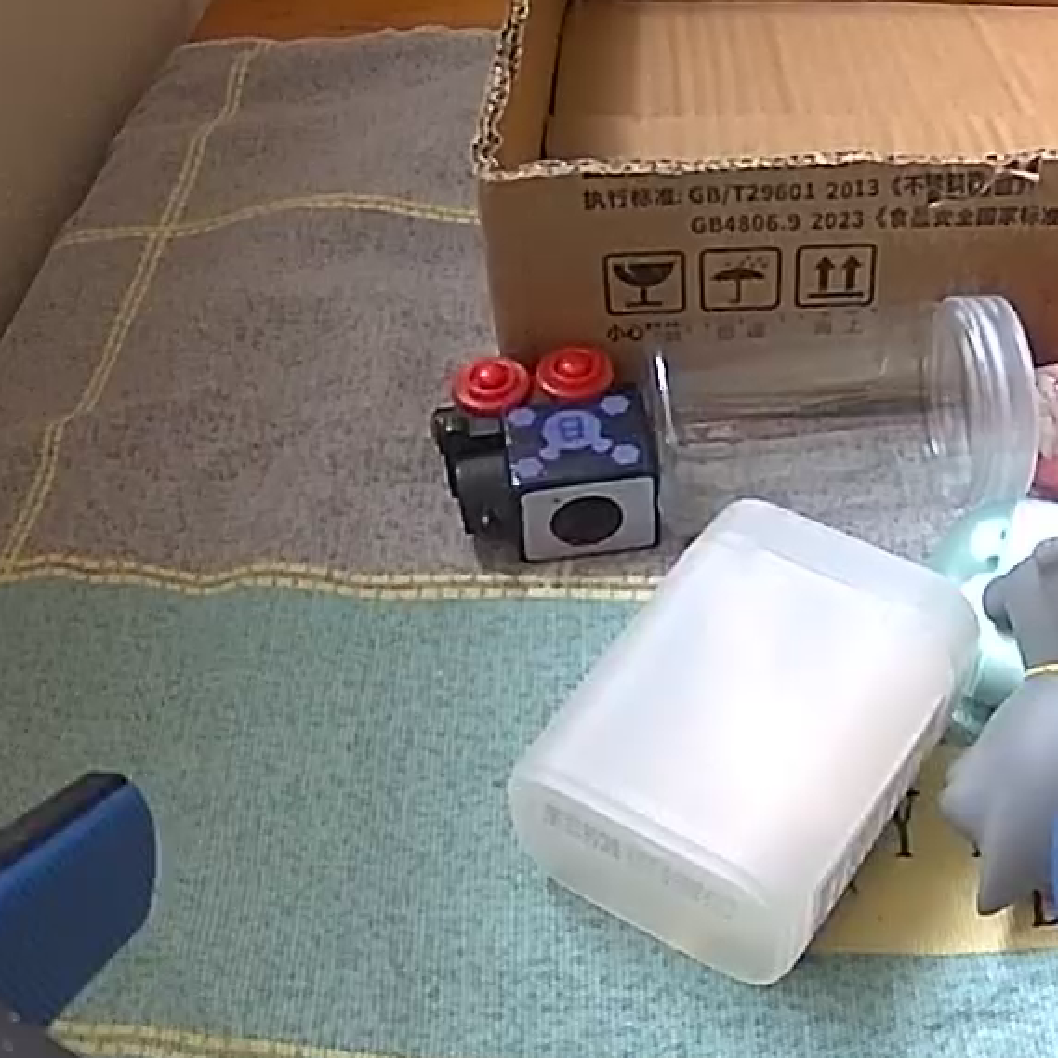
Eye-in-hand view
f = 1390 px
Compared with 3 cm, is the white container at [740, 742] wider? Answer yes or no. yes
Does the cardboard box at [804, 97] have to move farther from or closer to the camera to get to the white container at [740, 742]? closer
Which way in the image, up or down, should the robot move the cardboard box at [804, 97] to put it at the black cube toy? down
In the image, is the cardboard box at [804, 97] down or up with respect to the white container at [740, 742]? up
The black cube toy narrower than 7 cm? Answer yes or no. yes
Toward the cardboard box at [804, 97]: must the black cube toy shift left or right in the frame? right
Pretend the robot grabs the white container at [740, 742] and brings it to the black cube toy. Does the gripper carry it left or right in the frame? left
